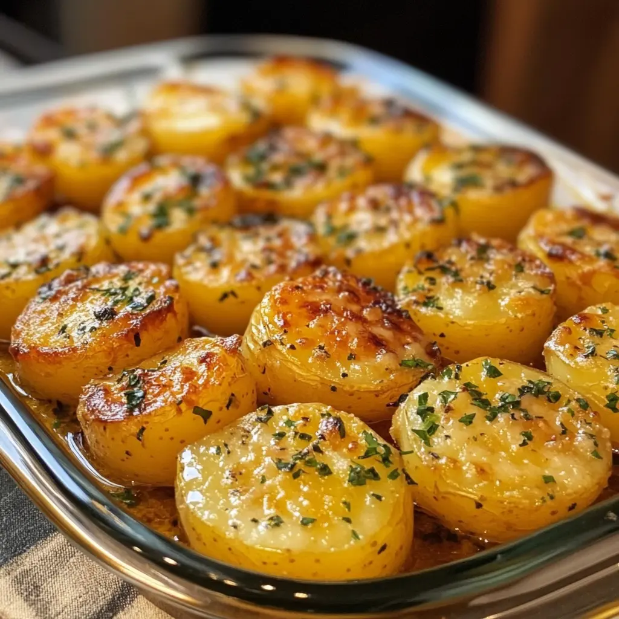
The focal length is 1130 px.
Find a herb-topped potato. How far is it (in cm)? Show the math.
Location: (298, 496)
Endpoints: (178, 478), (411, 513)
Span in the image = sqrt((411 - 178)^2 + (513 - 478)^2) = 236 px
Actual span: about 5.0 cm
Depth = focal length * actual span / span in the image = 1130 * 5.0 / 236 = 23.9 cm
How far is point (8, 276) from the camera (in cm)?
30.9
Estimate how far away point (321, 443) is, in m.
0.25
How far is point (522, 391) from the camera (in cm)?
25.9
